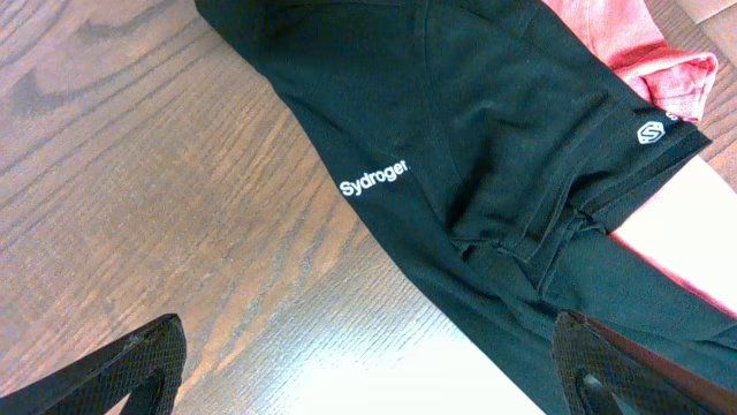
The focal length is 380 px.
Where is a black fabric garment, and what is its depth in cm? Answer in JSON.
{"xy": [477, 128], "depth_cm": 29.6}
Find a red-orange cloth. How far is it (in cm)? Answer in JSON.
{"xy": [669, 74], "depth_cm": 28.8}
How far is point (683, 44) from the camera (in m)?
0.314
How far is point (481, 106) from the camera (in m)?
0.294
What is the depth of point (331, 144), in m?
0.305
